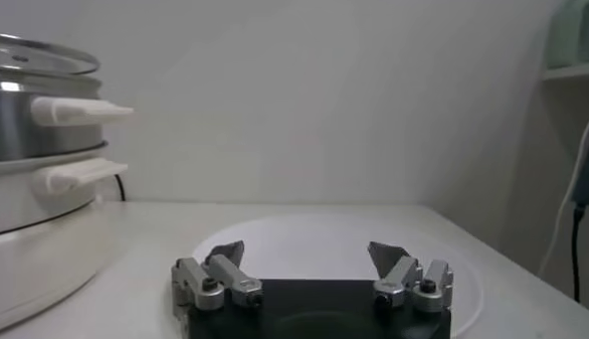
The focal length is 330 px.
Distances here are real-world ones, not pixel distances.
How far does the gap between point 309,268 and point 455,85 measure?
20.25 inches

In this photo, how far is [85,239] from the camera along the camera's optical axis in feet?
1.12

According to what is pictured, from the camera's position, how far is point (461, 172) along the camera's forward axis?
72.8 cm

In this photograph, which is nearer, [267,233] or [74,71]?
[74,71]

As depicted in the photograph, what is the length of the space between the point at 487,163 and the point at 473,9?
317 millimetres

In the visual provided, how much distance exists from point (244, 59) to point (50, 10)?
1.192 ft

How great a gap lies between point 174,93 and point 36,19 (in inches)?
10.86

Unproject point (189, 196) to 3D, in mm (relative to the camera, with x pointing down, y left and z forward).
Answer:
(57, 219, 690)

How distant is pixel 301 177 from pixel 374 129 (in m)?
0.18

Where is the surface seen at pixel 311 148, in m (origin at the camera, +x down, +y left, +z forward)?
(-0.043, -0.034, 0.690)

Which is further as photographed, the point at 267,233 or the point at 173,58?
the point at 173,58

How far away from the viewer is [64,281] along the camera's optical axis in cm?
31.1

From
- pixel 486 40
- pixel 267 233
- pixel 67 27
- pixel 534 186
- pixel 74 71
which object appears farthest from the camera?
pixel 534 186

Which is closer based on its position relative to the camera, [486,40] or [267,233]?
[267,233]

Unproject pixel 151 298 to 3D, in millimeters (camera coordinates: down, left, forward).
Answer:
(129, 144, 331)

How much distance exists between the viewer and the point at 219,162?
681mm

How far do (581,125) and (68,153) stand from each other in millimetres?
942

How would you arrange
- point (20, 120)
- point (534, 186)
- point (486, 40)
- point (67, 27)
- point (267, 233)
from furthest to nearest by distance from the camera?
point (534, 186) > point (486, 40) > point (67, 27) > point (267, 233) > point (20, 120)

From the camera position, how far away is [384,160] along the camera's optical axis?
0.71 meters

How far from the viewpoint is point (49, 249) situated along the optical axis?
295 mm

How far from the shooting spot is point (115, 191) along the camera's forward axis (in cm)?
68.0

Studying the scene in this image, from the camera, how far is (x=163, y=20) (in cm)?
62.1

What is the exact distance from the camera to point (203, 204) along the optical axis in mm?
675
